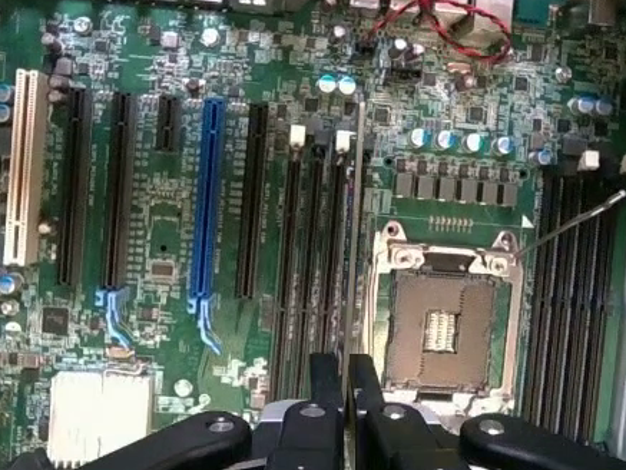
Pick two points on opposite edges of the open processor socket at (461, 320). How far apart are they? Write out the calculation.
Actual size ≈ 7.5 cm
Endpoints: (365, 313), (517, 325)
Apparent size = √((517 - 365)² + (325 - 313)²) = 152 px
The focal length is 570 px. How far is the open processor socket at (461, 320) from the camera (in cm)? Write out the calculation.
Distance = focal length × actual size / apparent size = 570 × 7.5 / 152 = 28.1 cm
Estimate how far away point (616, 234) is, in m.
0.277
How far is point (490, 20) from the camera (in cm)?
24.0
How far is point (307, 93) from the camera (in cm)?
26.6
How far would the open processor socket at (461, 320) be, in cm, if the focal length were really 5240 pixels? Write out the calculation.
Distance = focal length × actual size / apparent size = 5240 × 7.5 / 152 = 258.6 cm
